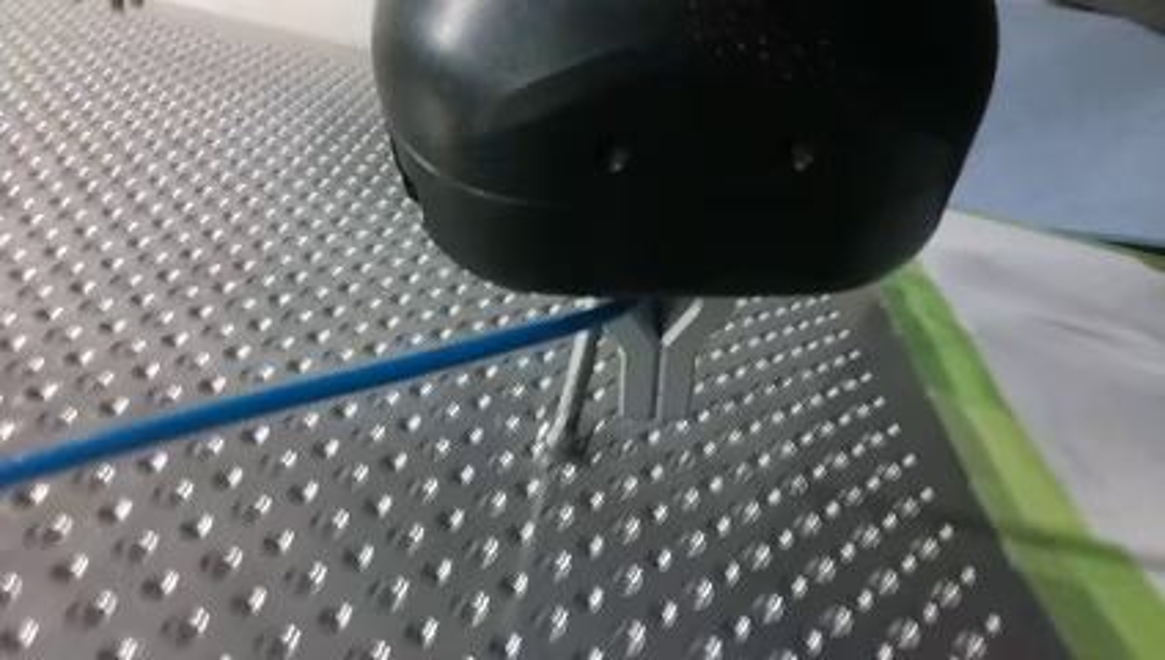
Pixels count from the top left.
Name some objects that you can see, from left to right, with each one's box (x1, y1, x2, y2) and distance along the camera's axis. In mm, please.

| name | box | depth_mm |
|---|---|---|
| thin metal rod | [547, 330, 602, 454] | 271 |
| green tape | [882, 267, 1165, 660] | 270 |

